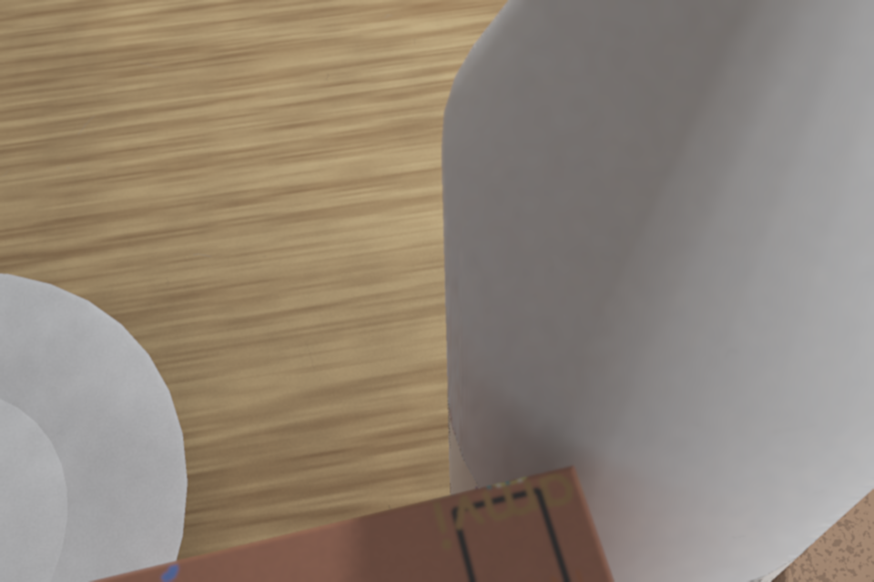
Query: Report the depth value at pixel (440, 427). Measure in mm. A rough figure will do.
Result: Somewhere near 352mm.
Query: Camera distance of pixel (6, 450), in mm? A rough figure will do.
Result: Close to 346mm.
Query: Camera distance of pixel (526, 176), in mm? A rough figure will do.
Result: Maybe 105mm.
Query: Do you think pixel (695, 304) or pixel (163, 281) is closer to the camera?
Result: Should be pixel (695, 304).
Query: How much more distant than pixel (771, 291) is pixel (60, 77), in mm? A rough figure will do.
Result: 378mm, approximately.
